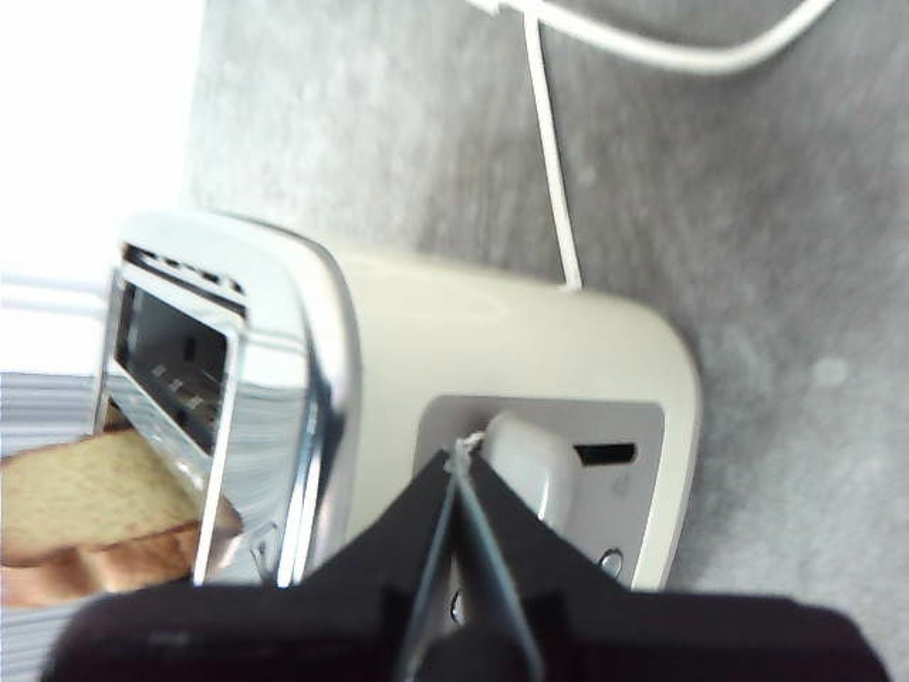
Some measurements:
(1) In terms of the image's left and right, which way does the bread go to reach the toaster?
Solution: Right.
(2) Picture the gripper moving 3 in forward the way it points: would its fingertips end up short of the bread?
Solution: No.
